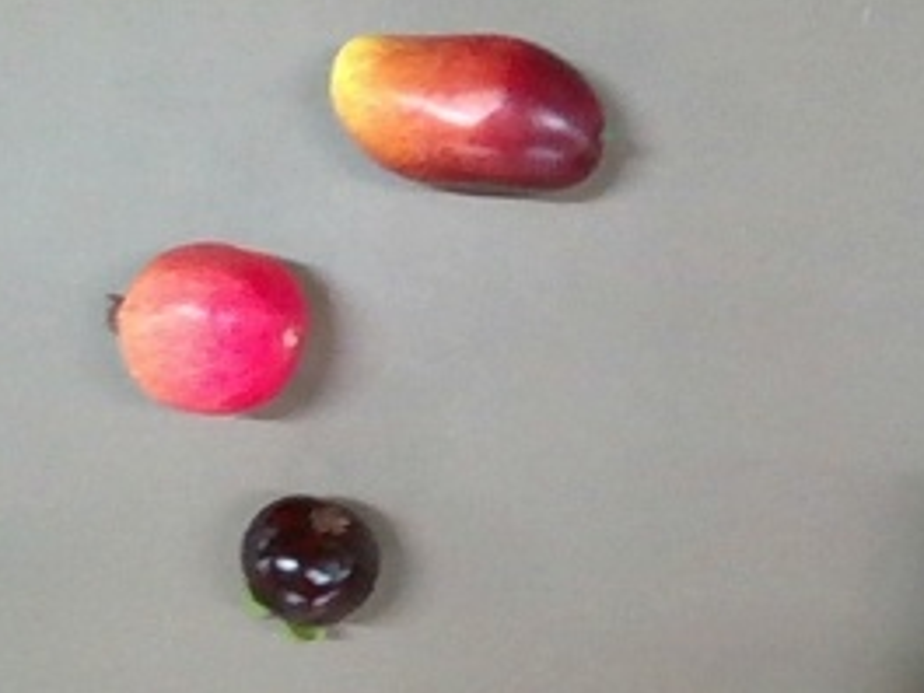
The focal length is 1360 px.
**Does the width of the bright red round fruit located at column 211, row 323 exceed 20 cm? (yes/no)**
no

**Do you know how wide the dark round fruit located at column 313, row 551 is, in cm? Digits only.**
5.9

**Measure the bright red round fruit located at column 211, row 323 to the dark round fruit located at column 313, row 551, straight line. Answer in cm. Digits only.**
10.6

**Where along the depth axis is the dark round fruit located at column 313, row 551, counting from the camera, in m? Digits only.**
0.589

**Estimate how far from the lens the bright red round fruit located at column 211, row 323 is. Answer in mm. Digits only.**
568

